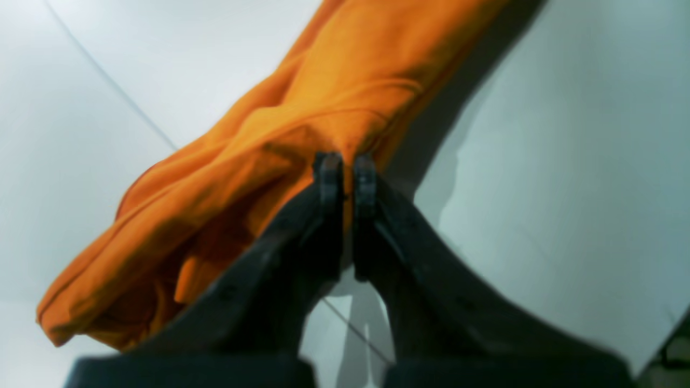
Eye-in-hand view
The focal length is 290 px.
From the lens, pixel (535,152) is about 0.177 metres away.
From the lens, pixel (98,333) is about 0.153 metres away.
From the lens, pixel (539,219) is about 0.175 metres away.
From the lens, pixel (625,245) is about 0.167 metres away.
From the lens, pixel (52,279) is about 0.224 metres away.
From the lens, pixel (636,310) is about 0.164 metres away.
